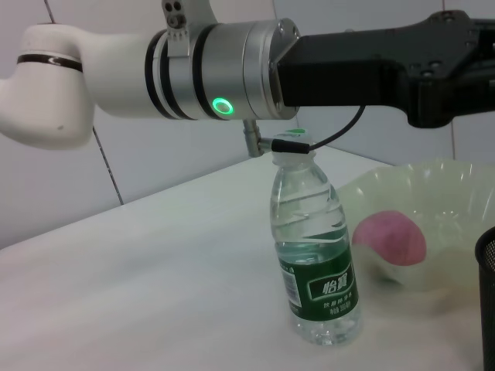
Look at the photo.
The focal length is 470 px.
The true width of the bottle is 0.057 meters.
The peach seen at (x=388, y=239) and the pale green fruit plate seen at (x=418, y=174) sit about 0.150 meters from each other.
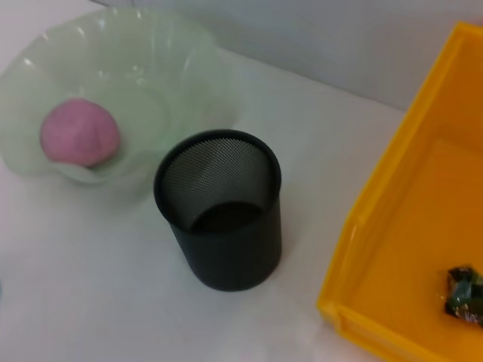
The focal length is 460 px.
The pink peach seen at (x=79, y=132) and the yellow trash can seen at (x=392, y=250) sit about 0.274 meters from each other.
